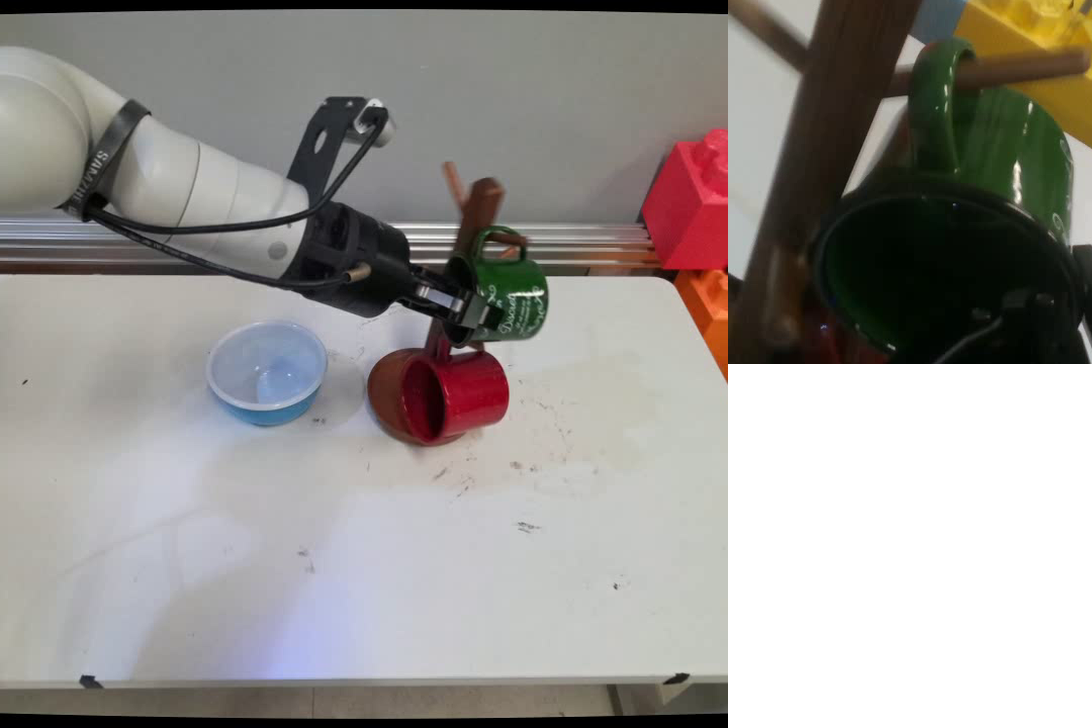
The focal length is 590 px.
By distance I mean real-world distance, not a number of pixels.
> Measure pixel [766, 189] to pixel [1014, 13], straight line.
About 611 millimetres apart.
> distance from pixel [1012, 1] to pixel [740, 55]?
My estimate is 519 millimetres.
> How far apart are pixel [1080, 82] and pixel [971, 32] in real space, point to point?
Close to 202 millimetres.
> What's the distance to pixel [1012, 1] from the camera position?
The camera is 942 millimetres from pixel [1012, 1].
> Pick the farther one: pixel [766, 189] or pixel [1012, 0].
Probably pixel [1012, 0].
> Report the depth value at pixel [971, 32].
That's 991 millimetres.
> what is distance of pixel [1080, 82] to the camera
Pixel [1080, 82] sits about 945 millimetres away.
